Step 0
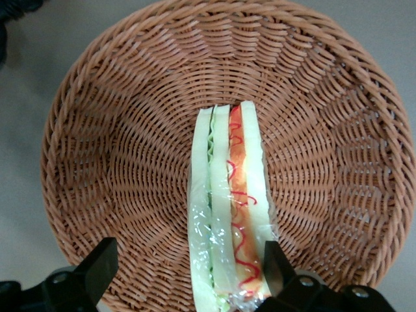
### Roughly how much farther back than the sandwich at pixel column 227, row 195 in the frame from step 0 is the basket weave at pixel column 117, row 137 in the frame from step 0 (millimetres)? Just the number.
83

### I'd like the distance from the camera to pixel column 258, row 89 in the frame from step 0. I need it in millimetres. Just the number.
216

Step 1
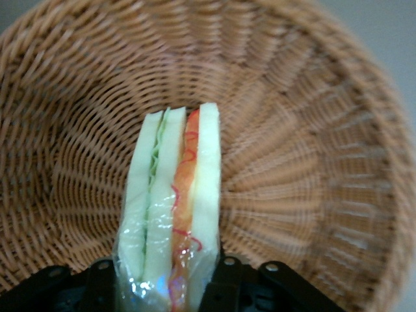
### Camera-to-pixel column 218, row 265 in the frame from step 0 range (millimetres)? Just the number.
140

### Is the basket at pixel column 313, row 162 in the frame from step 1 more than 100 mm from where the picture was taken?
Yes.

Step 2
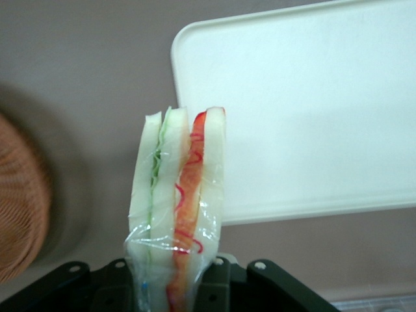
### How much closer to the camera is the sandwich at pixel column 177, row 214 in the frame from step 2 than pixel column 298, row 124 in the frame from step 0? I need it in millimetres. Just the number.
107

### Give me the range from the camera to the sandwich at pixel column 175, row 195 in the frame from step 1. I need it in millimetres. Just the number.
124

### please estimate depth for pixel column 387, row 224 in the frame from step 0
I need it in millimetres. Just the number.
187

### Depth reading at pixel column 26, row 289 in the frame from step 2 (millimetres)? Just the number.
96

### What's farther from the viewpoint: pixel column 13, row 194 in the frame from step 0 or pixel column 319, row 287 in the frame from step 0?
pixel column 13, row 194 in the frame from step 0

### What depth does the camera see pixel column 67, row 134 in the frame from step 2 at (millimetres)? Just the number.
347

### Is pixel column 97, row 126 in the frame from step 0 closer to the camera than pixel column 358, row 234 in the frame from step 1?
No.

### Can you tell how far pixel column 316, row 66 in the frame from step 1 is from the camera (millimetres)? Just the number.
145

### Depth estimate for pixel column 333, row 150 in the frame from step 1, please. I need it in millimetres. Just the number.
171

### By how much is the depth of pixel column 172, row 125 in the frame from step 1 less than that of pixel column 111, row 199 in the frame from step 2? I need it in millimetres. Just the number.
217

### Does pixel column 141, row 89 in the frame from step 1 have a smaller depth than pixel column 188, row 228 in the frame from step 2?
No.

